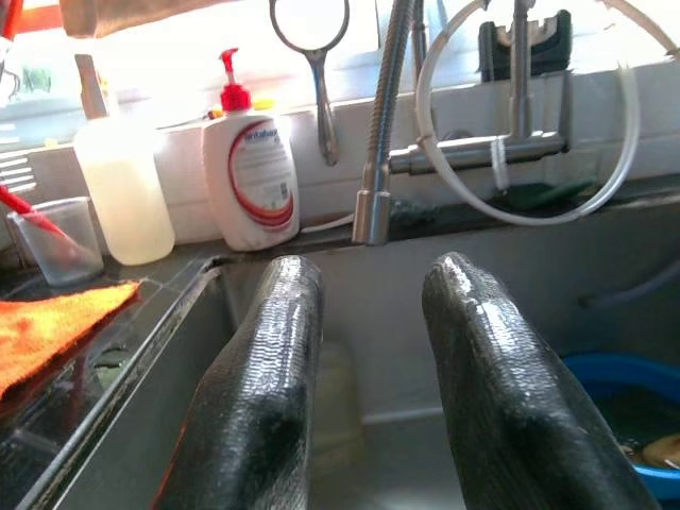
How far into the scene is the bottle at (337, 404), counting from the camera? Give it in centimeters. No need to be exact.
About 43 centimeters from the camera.
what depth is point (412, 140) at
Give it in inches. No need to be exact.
Close to 17 inches.
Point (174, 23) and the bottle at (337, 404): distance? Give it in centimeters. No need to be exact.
They're about 47 centimeters apart.
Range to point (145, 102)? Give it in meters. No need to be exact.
Maybe 0.53 meters.
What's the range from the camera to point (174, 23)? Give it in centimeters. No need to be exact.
That's 49 centimeters.
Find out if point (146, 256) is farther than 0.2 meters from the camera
Yes.
